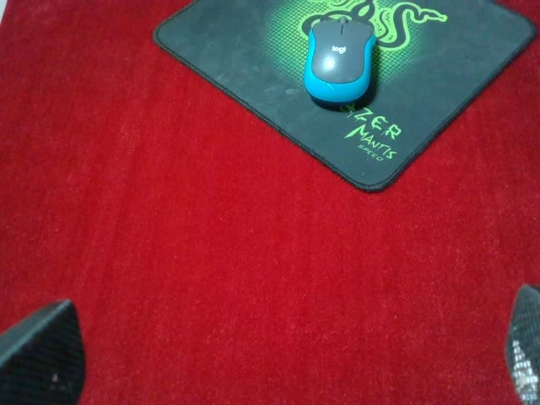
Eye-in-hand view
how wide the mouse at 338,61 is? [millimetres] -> 54
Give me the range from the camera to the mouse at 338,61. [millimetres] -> 417
